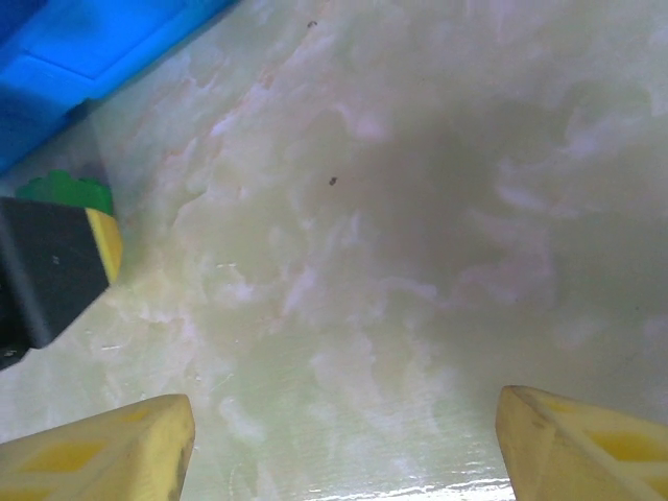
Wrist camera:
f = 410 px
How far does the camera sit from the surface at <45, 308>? roughly 15 cm
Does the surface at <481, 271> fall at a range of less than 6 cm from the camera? nope
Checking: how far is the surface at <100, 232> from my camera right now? roughly 18 cm
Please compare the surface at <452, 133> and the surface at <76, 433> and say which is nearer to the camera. the surface at <76, 433>
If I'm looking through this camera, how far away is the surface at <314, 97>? roughly 17 cm
